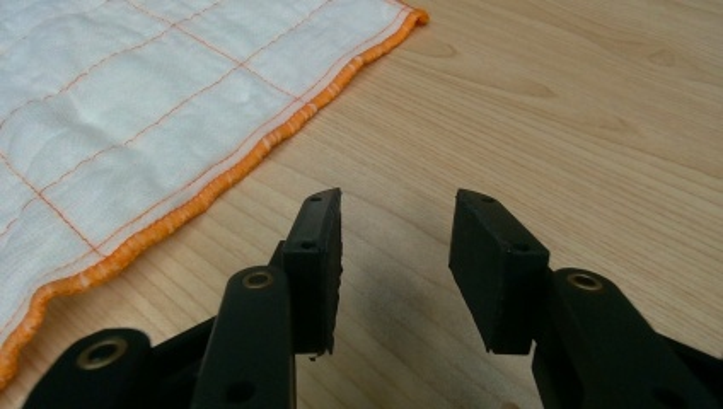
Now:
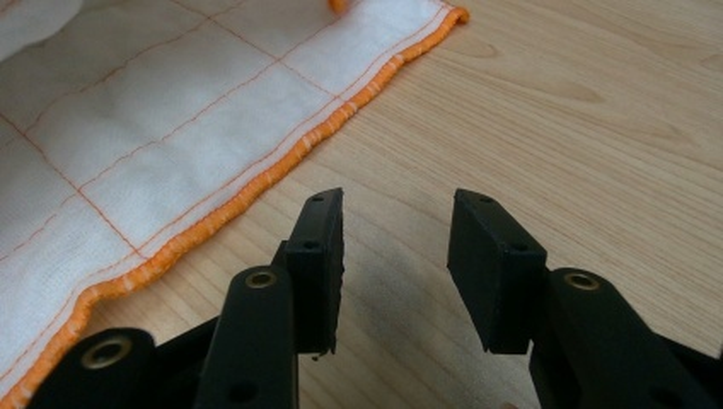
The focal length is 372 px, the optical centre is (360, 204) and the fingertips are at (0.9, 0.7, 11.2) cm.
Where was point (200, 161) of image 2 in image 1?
[161, 163]
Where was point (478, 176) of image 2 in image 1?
[433, 171]
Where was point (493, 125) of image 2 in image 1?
[450, 122]
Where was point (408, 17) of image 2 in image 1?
[369, 20]
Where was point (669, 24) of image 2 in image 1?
[620, 22]
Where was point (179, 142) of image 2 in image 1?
[142, 145]
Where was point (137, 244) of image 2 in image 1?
[95, 243]
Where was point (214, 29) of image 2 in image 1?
[178, 36]
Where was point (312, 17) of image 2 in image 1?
[275, 22]
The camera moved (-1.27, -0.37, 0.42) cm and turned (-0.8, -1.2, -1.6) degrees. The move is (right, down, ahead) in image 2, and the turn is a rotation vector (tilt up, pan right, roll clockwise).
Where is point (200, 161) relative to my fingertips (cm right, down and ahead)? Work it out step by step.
Match in image 1: (161, 163)
Lens distortion: small
Corrected for the turn = (161, 163) rotated by (0.8, 1.2, 1.6) degrees = (172, 153)
Parallax in x = 172 - 200 = -28 px
Pixels from centre = 172 - 360 = -188 px
Depth = (focal length * move right - pixels from centre * move ahead) / parallax = (372 * (-1.27) - (-188) * 0.42) / (-28) = (-472.44 - (-78.96)) / (-28) = -393.48 / (-28) = 14.1 cm
Right of the camera = (x - centre x) * depth / focal length = (200 - 360) * 14.1 / 372 = -6.1 cm
Down from the camera = (y - centre y) * depth / focal length = (161 - 204) * 14.1 / 372 = -1.6 cm
Offset = (right, down, depth) - fingertips = (-6.1, -1.6, 14.1) - (0.9, 0.7, 11.2) = (-7.0, -2.3, 2.9) cm
Is that point where the fingertips would close? no
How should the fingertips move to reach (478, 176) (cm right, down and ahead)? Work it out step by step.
Match in image 1: (433, 171)
Lens distortion: small
Corrected for the turn = (433, 171) rotated by (0.8, 1.2, 1.6) degrees = (442, 168)
Parallax in x = 442 - 478 = -36 px
Pixels from centre = 442 - 360 = 82 px
Depth = (focal length * move right - pixels from centre * move ahead) / parallax = (372 * (-1.27) - 82 * 0.42) / (-36) = (-472.44 - 34.44) / (-36) = -506.88 / (-36) = 14.1 cm
Right of the camera = (x - centre x) * depth / focal length = (478 - 360) * 14.1 / 372 = 4.5 cm
Down from the camera = (y - centre y) * depth / focal length = (176 - 204) * 14.1 / 372 = -1.1 cm
Offset = (right, down, depth) - fingertips = (4.5, -1.1, 14.1) - (0.9, 0.7, 11.2) = (3.6, -1.8, 2.9) cm
Is that point where the fingertips would close? no
